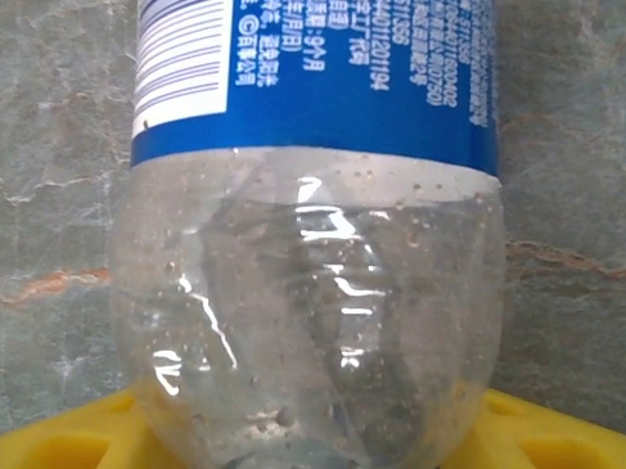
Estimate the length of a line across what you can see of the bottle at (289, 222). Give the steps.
Physical span ≈ 5.8 cm
Endpoints: (116, 222), (501, 222)
Apparent span = 501 - 116 = 385 px
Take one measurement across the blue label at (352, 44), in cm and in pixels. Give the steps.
Physical span ≈ 5.4 cm
Endpoints: (140, 44), (492, 44)
Apparent span = 492 - 140 = 352 px
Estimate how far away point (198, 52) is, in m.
0.068
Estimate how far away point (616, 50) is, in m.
0.095
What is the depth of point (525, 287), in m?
0.097
